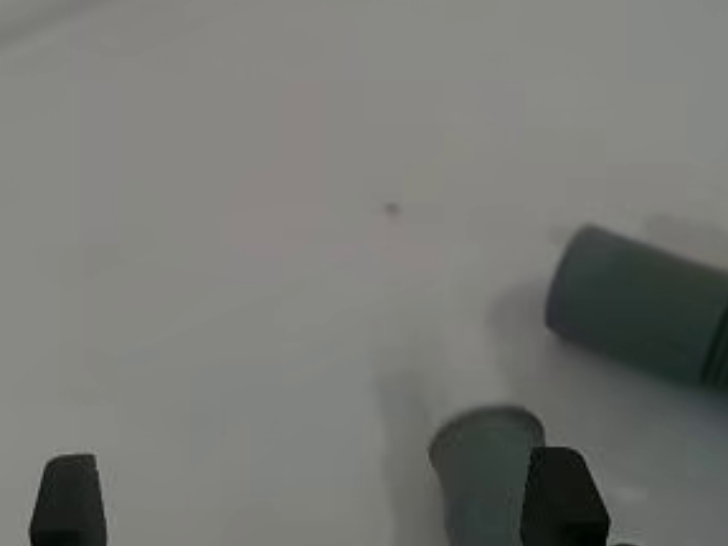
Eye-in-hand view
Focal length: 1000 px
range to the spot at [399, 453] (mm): 239
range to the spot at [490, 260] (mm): 288
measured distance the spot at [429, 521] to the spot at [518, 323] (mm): 68
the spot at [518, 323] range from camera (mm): 272
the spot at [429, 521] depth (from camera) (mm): 225
